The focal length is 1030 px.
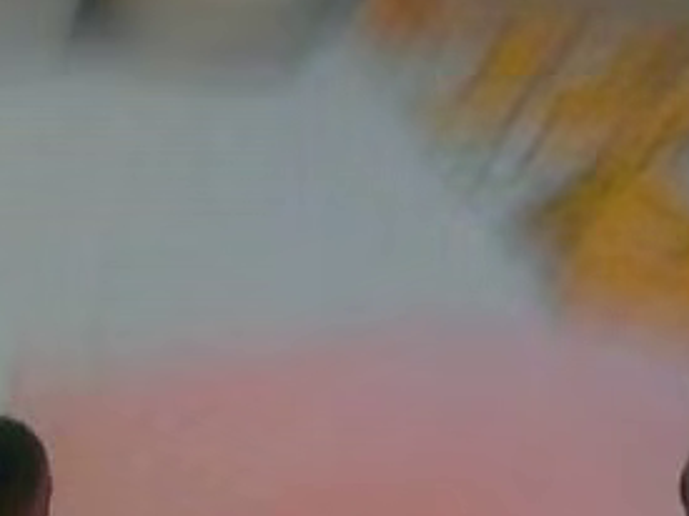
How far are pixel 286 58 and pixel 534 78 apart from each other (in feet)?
0.773

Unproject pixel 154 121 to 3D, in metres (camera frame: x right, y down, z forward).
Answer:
(-0.152, -0.107, 0.823)

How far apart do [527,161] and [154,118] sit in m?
0.295

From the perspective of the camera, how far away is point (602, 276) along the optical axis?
0.620 metres

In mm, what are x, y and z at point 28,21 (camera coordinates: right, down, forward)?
(-288, -214, 941)

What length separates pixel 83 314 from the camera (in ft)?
1.749

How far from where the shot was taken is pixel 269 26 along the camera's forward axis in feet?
3.147

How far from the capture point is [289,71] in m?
0.986

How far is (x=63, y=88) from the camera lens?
870 millimetres

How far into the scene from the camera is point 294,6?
975mm

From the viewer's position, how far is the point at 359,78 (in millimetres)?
988

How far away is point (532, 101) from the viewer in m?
0.932

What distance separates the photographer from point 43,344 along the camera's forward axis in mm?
498

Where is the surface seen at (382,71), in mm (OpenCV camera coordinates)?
(35, -177, 1015)
